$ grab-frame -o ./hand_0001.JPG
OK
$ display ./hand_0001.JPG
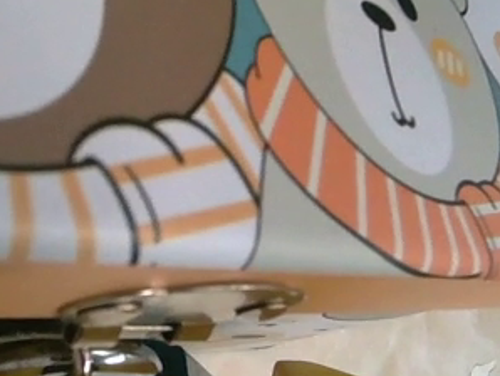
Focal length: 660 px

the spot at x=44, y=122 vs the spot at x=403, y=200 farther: spot at x=403, y=200
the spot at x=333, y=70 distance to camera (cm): 6.3
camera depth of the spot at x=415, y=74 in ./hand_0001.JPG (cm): 7.3
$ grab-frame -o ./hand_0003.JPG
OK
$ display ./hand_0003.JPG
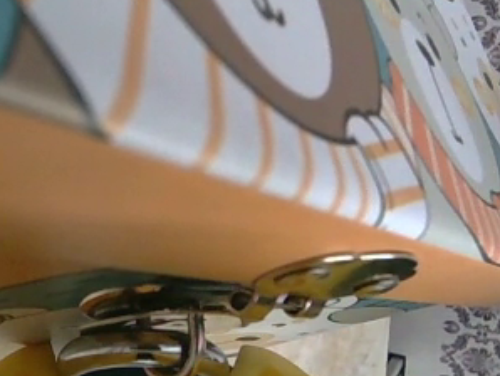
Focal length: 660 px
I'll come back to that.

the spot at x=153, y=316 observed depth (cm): 7.7
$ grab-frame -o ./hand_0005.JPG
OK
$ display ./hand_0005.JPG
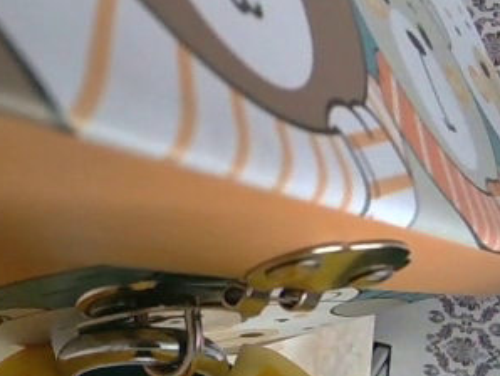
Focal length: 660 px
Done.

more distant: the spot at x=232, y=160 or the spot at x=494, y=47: spot at x=494, y=47
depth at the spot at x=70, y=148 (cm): 3.8
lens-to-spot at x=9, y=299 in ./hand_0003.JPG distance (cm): 6.8
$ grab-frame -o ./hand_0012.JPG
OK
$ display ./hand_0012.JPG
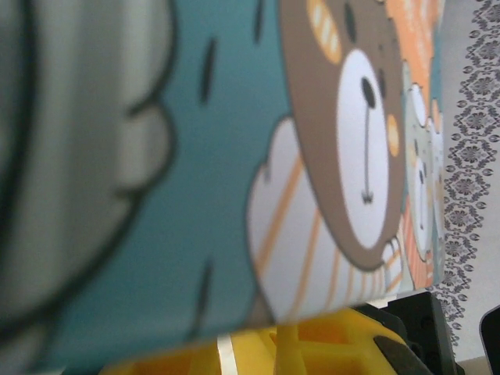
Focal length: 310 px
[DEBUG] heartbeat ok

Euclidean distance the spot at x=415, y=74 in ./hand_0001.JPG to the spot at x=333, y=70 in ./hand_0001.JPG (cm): 1.4
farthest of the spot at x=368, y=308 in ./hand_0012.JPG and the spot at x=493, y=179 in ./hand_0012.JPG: spot at x=493, y=179 in ./hand_0012.JPG
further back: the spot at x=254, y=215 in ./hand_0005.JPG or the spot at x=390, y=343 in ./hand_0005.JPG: spot at x=390, y=343 in ./hand_0005.JPG
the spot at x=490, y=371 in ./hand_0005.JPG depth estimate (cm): 69.8
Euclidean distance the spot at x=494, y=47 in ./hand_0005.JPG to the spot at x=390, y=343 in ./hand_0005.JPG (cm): 31.5
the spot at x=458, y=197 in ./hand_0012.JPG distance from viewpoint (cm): 56.7
